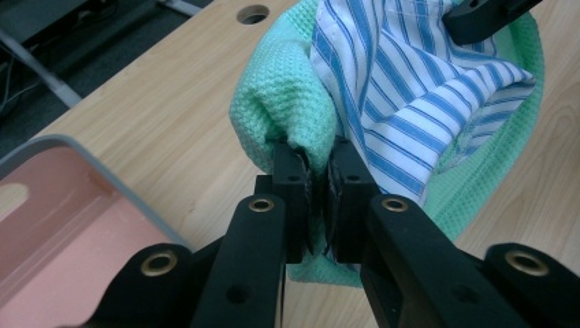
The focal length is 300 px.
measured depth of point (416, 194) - 4 inches.
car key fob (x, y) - Not in the image.
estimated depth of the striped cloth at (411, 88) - 5 inches.
